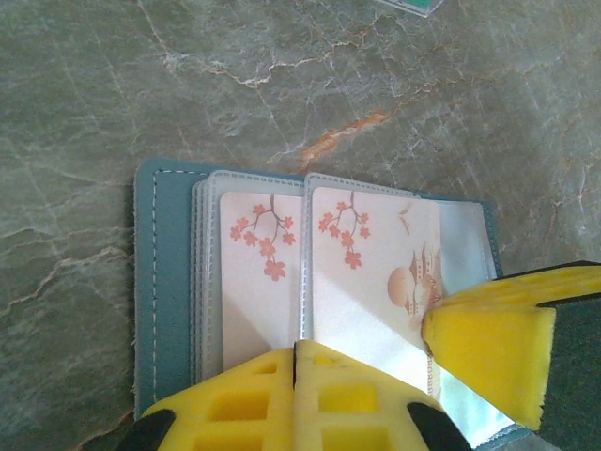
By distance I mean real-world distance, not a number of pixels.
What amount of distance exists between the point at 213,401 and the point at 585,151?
0.341 meters

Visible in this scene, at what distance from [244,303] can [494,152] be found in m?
0.175

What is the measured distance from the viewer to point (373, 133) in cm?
14.8

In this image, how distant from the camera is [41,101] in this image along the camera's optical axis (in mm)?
84

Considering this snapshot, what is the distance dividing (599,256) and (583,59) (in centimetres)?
18.5

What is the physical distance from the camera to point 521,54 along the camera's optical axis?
25.0 centimetres

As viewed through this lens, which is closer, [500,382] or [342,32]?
[500,382]

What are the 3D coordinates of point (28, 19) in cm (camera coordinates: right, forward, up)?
(-6.2, 8.6, 4.8)

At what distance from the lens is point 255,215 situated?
0.314 ft

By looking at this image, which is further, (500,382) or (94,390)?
(500,382)

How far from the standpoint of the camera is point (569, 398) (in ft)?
0.319

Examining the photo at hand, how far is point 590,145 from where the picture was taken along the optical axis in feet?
0.974

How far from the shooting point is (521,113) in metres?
0.233

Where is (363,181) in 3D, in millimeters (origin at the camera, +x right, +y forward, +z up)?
(26, 139, 17)

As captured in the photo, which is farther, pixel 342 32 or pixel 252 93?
pixel 342 32

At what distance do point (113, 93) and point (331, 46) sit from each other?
86mm

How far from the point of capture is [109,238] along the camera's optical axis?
0.087 meters

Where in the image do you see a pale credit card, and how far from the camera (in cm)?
[371, 272], 11.3 cm
